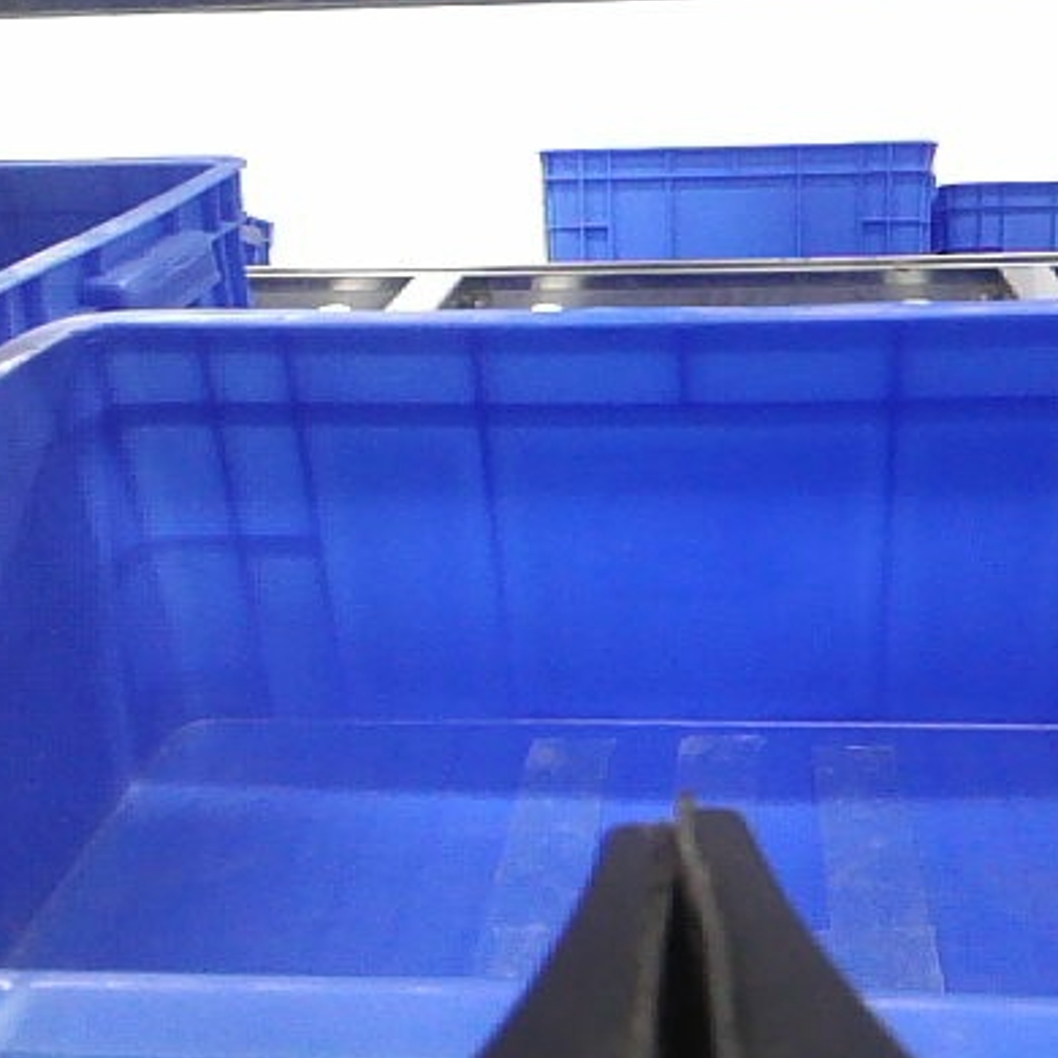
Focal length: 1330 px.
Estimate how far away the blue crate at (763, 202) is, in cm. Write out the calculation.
Real span ≈ 42.1 cm
Edges: (547, 206), (929, 197)
Apparent span = sqrt((929 - 547)^2 + (206 - 197)^2) = 382 px
Depth = focal length * real span / apparent span = 1330 * 42.1 / 382 = 146.6 cm
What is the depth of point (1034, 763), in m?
0.477
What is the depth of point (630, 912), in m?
0.094
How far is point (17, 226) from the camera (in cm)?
78.1
